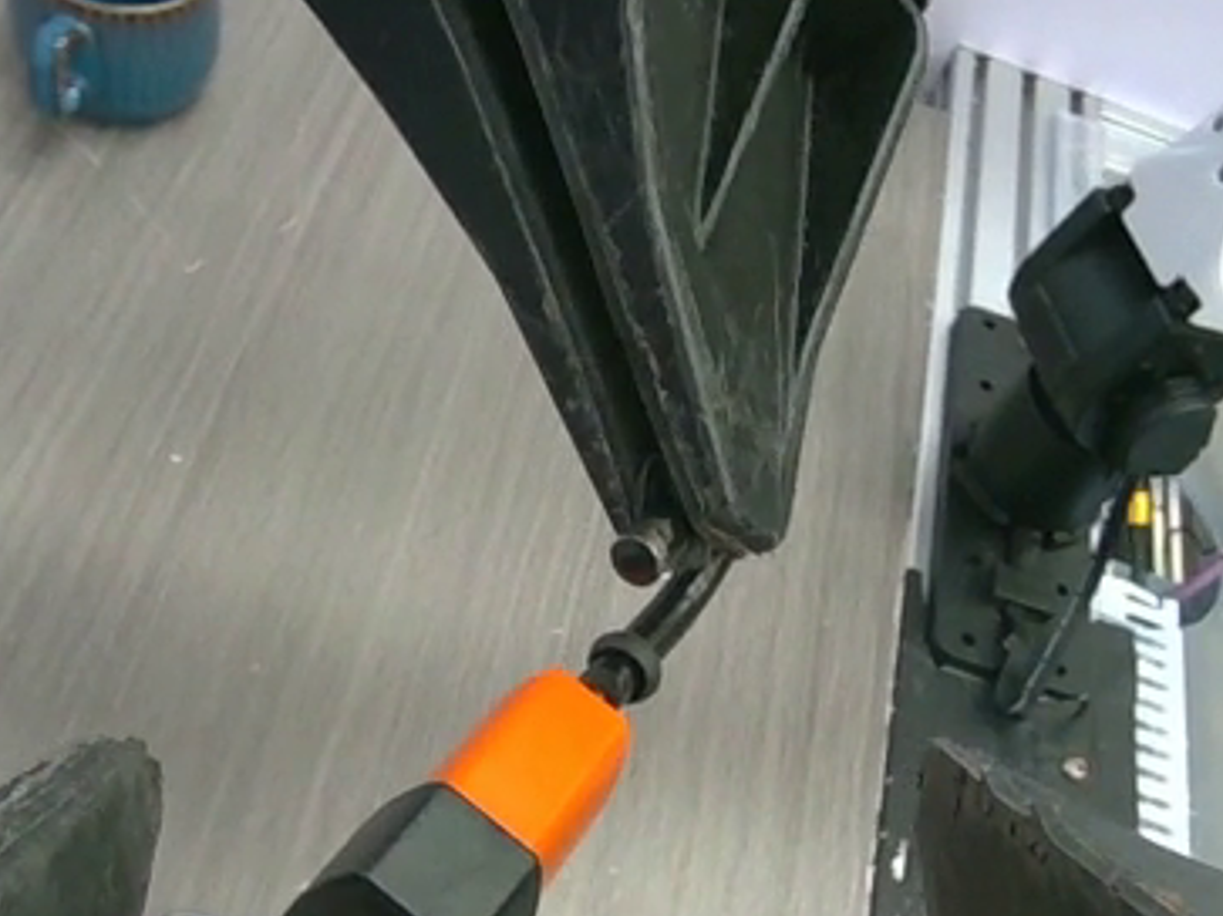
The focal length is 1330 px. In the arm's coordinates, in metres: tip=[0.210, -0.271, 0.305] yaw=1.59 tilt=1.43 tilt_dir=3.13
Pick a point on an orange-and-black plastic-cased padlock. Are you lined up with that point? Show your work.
Orange-and-black plastic-cased padlock: at (422, 907)
Going straight down, the gripper lands at: (532, 772)
Gap right in the picture ~ -0.012 m
Gap up in the picture ~ -0.019 m
Picture right, in the arm's axes = (cos(yaw), sin(yaw)) = (cos(1.59), sin(1.59)) = (-0.019, 1.000)
Picture up, in the arm's axes = (-sin(yaw), cos(yaw)) = (-1.000, -0.019)
Move = gap right * picture right + gap up * picture up = -0.012 * (-0.019, 1.000) + (-0.019) * (-1.000, -0.019) = (0.019, -0.012) m
Target = tip + move = (0.210, -0.271) + (0.019, -0.012) = (0.229, -0.283) m
Length of the move = sqrt(0.019**2 + (-0.012)**2) = 0.022 m
Lined up (within 0.02 m)? 0.022 >= 0.02, so no
